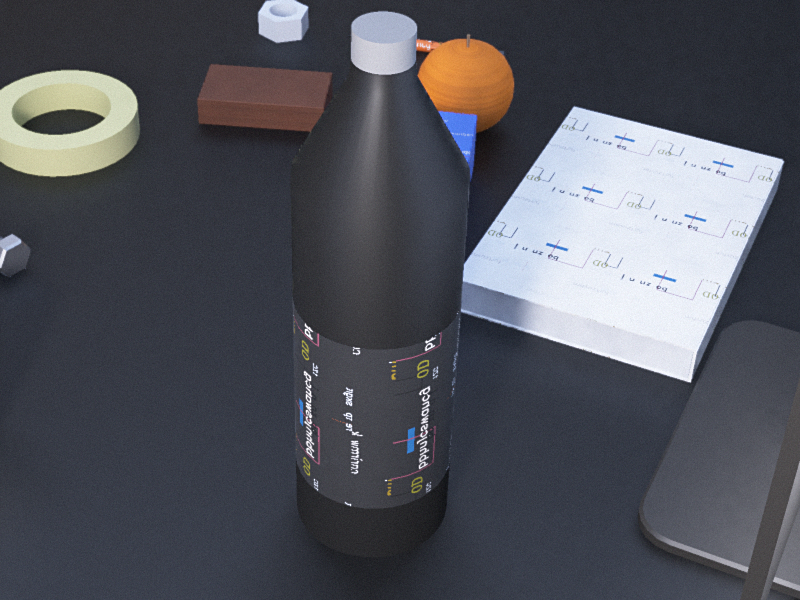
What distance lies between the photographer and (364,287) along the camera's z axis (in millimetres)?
714

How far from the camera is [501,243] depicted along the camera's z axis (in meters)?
1.025

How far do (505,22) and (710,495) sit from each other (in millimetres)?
593

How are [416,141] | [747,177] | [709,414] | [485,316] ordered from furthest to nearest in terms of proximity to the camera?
[747,177] → [485,316] → [709,414] → [416,141]

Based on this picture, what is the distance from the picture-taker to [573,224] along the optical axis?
3.427 feet

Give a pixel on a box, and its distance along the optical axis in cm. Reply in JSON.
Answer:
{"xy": [263, 97], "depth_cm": 117.1}

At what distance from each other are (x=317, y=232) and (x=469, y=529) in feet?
0.770

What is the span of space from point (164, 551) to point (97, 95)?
0.470 metres

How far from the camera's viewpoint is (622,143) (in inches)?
44.42

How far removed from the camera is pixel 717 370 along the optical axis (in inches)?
37.56

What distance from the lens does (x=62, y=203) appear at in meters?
1.092

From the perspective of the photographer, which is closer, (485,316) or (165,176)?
(485,316)

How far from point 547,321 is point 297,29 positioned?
433 mm

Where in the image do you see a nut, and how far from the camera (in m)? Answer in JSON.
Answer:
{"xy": [283, 20], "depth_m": 1.276}

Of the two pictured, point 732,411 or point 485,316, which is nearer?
point 732,411

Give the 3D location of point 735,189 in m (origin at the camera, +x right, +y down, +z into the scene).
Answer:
(0.245, -0.081, 1.085)

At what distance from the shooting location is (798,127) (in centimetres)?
120.5

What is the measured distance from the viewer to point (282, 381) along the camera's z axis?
3.111 ft

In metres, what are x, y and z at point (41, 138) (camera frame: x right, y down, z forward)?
(-0.270, -0.122, 1.115)
